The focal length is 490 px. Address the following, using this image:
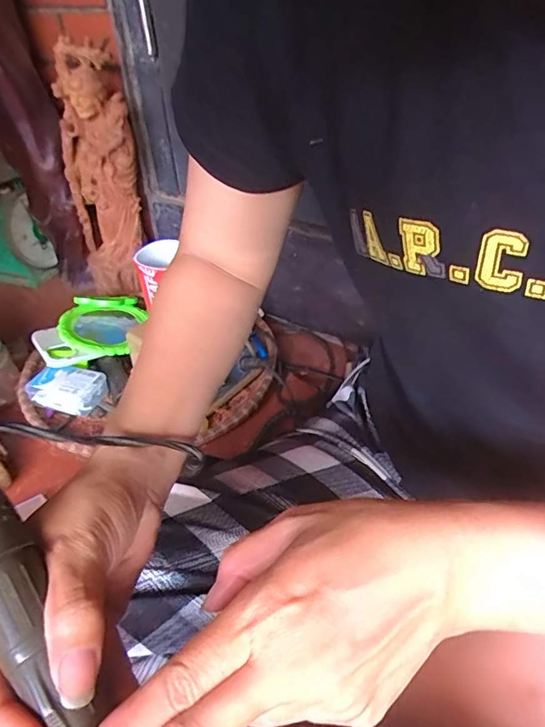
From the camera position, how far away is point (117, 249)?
752 mm

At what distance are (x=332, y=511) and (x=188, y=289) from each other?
0.669 feet

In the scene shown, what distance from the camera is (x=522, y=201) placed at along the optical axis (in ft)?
0.599

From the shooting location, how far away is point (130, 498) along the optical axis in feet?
0.794

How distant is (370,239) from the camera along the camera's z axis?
232 mm

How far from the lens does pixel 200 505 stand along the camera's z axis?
0.358 metres

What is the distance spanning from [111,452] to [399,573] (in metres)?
0.157

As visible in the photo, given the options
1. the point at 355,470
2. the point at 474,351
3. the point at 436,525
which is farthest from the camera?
the point at 355,470

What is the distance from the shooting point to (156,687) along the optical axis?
0.175 metres

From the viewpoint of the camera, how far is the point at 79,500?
22.9cm

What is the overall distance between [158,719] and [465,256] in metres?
0.207

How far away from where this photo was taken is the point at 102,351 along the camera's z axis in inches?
25.53

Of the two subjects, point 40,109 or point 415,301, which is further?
point 40,109

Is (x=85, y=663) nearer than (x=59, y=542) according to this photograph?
Yes

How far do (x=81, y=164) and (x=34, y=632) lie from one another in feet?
2.119

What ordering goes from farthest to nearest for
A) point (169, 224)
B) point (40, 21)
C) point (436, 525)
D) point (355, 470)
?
point (169, 224), point (40, 21), point (355, 470), point (436, 525)

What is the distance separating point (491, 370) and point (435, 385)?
50 mm

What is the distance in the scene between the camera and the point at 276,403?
64.1 centimetres

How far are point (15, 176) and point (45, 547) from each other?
783 mm

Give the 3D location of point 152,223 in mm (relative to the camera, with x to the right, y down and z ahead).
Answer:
(-194, -228, 791)

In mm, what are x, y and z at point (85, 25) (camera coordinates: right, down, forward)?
(-261, -472, 681)

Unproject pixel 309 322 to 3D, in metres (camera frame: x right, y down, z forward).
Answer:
(0.056, -0.061, 0.729)

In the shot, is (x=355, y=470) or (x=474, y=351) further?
(x=355, y=470)
